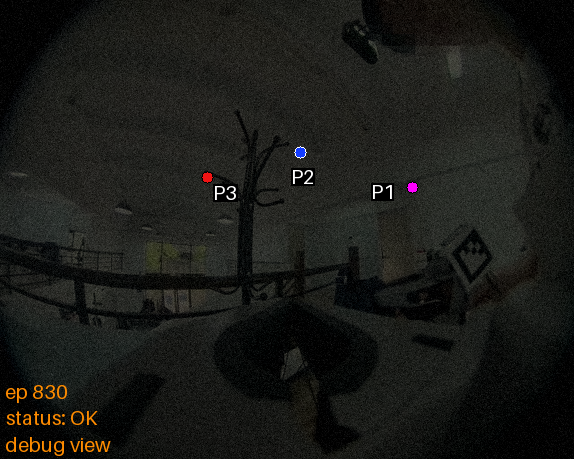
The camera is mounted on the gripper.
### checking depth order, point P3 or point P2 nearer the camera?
Point P2

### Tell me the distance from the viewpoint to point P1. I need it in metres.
About 2.57 m

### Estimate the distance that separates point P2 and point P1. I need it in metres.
About 2.96 m

